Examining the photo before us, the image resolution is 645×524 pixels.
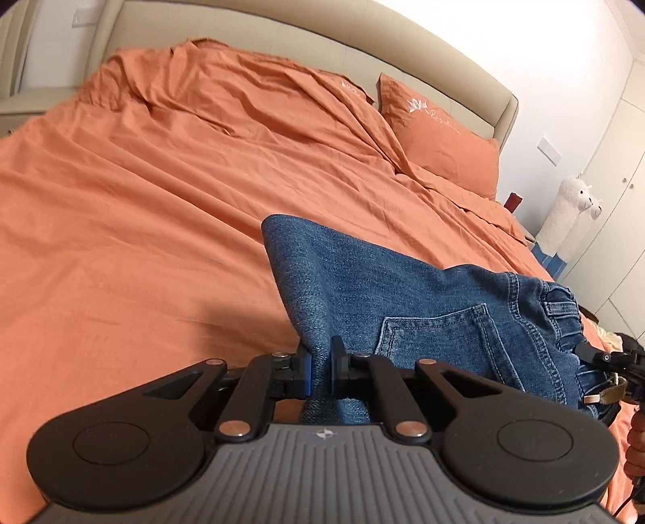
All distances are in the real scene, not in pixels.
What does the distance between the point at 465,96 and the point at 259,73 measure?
100.4 cm

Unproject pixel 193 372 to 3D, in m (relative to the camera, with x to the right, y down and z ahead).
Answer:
(-0.041, 0.033, 0.086)

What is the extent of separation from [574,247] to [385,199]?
181.1 cm

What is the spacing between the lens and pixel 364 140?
2.656 ft

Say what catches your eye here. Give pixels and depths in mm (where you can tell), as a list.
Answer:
- folded blue denim pants (406,298)
- orange duvet (161,192): 335 mm
- white plush llama (568,217): 1368 mm

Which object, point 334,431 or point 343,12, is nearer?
point 334,431

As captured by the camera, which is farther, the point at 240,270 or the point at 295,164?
the point at 295,164

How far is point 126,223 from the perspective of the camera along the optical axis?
0.947 feet

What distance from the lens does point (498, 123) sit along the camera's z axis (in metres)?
1.253

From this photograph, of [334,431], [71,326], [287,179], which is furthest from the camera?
[287,179]

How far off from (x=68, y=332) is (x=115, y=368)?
60 mm

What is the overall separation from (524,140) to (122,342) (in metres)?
2.056

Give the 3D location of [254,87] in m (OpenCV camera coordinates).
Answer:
(-0.178, -0.483, 0.675)

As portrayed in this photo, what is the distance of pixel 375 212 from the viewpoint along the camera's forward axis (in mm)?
578

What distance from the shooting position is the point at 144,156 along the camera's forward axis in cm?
39.6

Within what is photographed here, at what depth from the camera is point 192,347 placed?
23.7cm

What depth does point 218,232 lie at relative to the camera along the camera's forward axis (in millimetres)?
345

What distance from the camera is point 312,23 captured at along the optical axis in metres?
0.827
